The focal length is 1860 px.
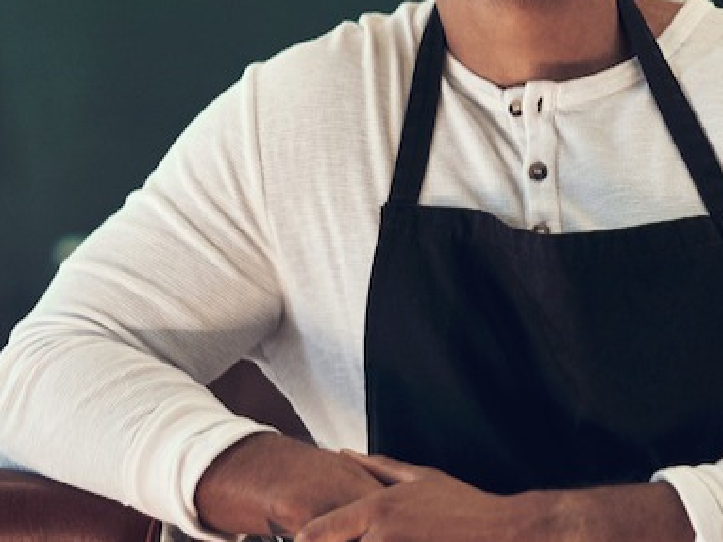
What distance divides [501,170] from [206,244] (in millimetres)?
264

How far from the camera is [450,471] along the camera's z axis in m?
1.56

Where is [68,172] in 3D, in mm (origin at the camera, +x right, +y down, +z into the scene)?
(-883, -297, 5622)

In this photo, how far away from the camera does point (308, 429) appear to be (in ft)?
5.86

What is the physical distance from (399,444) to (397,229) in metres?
0.18

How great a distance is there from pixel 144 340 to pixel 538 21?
0.44 m

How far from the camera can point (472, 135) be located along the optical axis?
5.32 ft

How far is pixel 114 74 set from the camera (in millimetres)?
5421

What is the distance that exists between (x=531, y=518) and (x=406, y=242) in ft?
1.00

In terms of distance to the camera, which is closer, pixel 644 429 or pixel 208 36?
pixel 644 429

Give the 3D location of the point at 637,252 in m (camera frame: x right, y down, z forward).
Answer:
(0.23, -0.02, 1.54)

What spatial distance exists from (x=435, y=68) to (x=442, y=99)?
1.1 inches

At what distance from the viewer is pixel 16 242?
5.90m

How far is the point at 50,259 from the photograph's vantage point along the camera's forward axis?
5.54 m

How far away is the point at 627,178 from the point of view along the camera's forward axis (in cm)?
158

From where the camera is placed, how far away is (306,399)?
173 cm

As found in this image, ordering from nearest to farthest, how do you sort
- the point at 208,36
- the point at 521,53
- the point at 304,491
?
the point at 304,491 → the point at 521,53 → the point at 208,36

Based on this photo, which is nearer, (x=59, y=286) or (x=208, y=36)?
(x=59, y=286)

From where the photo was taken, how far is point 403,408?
1.56m

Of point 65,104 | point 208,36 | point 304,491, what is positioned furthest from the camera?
point 65,104

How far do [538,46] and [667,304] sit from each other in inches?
11.0

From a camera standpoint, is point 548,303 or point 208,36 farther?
point 208,36

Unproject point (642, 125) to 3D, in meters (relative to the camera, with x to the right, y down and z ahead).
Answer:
(0.24, -0.12, 1.59)
